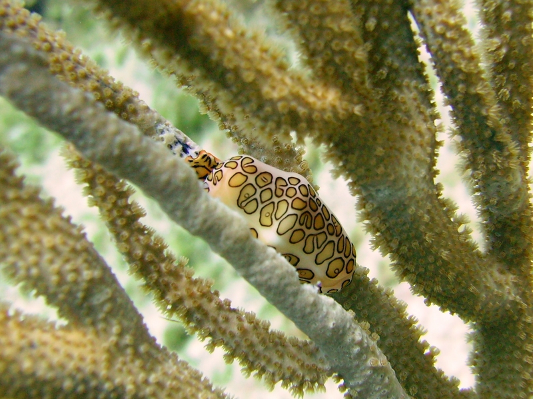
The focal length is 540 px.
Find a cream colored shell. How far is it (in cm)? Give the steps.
Location: (287, 219)
Edges: (222, 162), (351, 278)
Size in pixels = √((351 − 222)² + (278 − 162)²) = 173 px
Real size ≈ 2.5 cm
Depth = focal length × real size ÷ size in pixels = 540 × 2.5 ÷ 173 = 7.8 cm
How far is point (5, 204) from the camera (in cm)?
5.5
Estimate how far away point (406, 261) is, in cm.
8.1
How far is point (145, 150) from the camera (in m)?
0.053
